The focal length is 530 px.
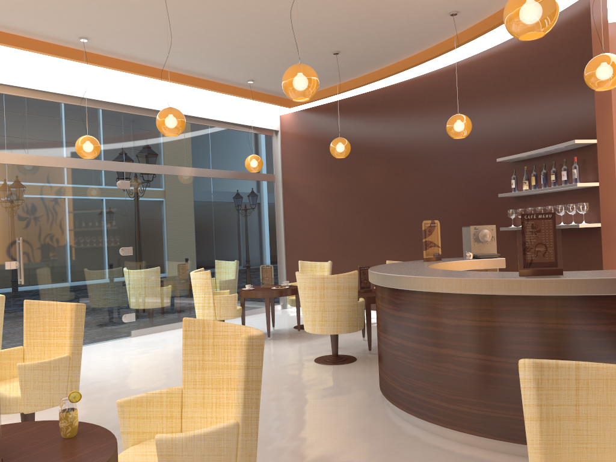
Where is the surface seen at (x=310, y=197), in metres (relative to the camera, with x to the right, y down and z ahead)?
(0.05, -0.62, 9.98)

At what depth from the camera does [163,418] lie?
262 cm

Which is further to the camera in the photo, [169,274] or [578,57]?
[169,274]

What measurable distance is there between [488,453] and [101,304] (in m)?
6.00

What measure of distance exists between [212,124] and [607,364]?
8.45 meters

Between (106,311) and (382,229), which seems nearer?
(106,311)

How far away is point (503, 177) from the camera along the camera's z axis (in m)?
6.95

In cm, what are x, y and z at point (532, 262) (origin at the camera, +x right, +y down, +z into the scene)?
(140, 20, 332)

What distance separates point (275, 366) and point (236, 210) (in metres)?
4.37

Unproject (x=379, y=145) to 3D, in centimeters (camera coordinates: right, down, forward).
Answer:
(119, -142, 885)

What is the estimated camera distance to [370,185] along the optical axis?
9007 mm

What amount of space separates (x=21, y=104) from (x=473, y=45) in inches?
238

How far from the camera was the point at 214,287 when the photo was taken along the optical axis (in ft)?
30.3

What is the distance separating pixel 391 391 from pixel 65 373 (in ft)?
7.72

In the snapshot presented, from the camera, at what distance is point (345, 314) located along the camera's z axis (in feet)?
18.7

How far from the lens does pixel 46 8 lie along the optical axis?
5.78m

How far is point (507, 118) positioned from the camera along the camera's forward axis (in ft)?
22.5

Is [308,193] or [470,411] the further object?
[308,193]

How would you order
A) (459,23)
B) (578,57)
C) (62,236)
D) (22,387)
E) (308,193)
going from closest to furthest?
(22,387) → (578,57) → (459,23) → (62,236) → (308,193)

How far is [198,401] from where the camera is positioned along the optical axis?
2669mm

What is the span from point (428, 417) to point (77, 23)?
18.7ft

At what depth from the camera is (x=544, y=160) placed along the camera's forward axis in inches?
249

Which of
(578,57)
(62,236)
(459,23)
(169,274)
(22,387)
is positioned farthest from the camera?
(169,274)
